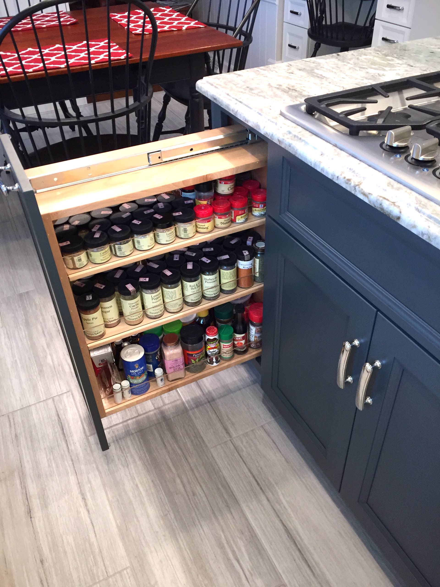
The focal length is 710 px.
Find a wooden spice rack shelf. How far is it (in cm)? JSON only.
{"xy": [160, 249], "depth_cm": 162.0}
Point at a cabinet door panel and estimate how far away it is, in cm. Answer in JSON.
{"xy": [311, 347], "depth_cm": 157.1}
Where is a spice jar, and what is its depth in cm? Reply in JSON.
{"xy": [173, 357], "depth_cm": 182.3}
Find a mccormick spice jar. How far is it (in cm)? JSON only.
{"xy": [193, 347], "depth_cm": 184.9}
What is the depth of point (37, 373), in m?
2.073
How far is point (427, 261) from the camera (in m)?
1.195
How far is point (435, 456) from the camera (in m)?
1.304
